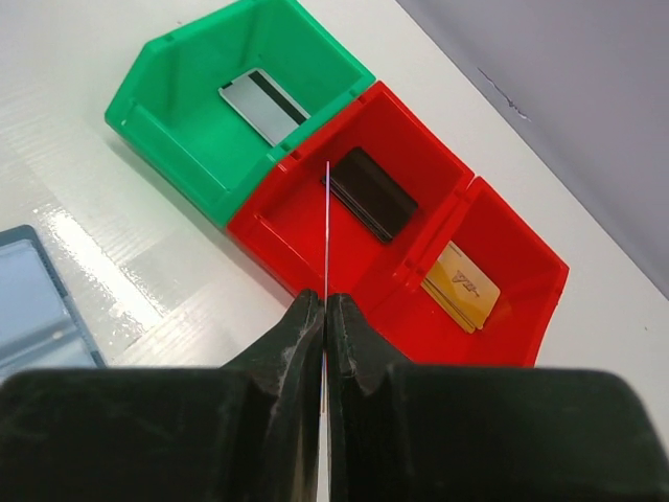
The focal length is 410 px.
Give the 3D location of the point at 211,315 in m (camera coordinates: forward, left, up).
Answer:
(0.306, 0.090, -0.050)

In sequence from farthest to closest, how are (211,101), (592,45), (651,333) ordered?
(651,333) → (592,45) → (211,101)

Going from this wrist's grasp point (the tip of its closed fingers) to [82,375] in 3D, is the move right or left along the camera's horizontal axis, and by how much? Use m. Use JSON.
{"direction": "left", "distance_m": 0.018}

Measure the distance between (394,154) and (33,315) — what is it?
0.309 meters

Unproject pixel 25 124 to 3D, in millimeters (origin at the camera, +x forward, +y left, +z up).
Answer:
(301, 227, 91)

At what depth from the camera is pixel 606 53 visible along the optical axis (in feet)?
1.520

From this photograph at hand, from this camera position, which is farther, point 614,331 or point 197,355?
point 614,331

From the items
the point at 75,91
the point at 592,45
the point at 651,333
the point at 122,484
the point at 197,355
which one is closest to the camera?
the point at 122,484

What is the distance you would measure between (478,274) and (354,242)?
5.27 inches

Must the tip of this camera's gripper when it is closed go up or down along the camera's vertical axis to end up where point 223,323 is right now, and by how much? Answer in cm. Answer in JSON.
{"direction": "down", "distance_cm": 3.8}

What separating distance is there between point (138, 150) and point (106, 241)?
2.83 inches

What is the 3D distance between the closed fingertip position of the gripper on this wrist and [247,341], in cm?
17.9

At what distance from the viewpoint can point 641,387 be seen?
469mm

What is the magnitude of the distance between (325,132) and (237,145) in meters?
0.093

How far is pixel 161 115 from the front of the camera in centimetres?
33.2

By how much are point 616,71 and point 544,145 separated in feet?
0.391

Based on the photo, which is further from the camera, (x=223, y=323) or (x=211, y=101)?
(x=211, y=101)

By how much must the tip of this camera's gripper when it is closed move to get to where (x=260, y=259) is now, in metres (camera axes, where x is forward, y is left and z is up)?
(0.157, 0.050, 0.010)

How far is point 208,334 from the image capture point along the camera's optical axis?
0.300m

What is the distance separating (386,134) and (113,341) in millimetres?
277

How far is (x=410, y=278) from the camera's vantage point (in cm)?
29.1

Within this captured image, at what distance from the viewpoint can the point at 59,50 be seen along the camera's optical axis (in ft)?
1.086

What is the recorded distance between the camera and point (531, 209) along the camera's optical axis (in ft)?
1.649

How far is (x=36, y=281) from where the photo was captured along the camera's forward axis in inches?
10.49

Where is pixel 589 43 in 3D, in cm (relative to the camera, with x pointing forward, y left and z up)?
(46.9, -29.7, 23.6)

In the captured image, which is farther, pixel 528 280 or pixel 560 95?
pixel 560 95

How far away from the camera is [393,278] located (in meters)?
0.291
